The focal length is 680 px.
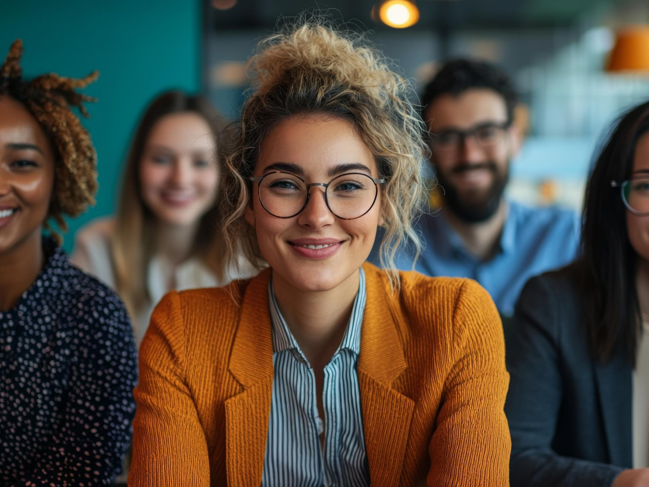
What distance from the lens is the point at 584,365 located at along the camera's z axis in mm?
1719

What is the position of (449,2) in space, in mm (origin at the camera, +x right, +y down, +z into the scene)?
(1314, -2535, 7127)

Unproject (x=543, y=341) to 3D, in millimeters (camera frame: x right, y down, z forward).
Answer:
(567, 253, 1747)

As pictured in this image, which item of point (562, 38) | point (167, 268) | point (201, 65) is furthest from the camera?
point (562, 38)

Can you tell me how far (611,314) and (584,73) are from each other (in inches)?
288

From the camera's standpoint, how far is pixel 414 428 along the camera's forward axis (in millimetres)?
1469

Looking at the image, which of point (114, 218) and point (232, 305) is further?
point (114, 218)

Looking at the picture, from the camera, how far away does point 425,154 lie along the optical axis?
3061 millimetres

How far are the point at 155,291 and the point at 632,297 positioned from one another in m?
1.85

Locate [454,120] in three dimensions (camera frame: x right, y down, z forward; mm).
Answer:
(559, -528, 2913)

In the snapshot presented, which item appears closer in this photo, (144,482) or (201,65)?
(144,482)

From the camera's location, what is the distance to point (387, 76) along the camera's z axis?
1.58 m

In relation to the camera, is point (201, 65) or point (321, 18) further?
point (201, 65)

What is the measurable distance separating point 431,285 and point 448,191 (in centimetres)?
143

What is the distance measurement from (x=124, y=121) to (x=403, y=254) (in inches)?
124

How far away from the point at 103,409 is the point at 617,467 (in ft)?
4.01

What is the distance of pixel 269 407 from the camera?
5.02 feet

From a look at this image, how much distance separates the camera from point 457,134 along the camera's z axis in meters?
2.90

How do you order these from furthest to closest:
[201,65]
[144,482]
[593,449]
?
1. [201,65]
2. [593,449]
3. [144,482]

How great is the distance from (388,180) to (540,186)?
631cm

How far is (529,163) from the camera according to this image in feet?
25.6

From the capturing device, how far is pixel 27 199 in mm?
1789

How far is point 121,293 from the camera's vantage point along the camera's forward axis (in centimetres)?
280
